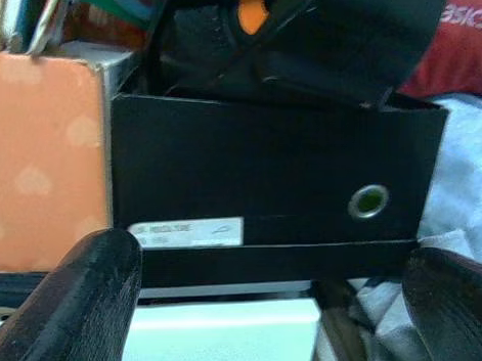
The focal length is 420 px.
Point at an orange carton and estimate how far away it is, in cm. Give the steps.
Location: (9, 159)
Edge pixels: (13, 54), (13, 271)
Size in pixels = 271 - 54 = 217 px
True size ≈ 12.7 cm
Distance from the camera = focal length * true size / size in pixels = 420 * 12.7 / 217 = 24.6 cm
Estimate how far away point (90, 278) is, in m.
0.071
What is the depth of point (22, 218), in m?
0.245
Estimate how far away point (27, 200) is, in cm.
24.1
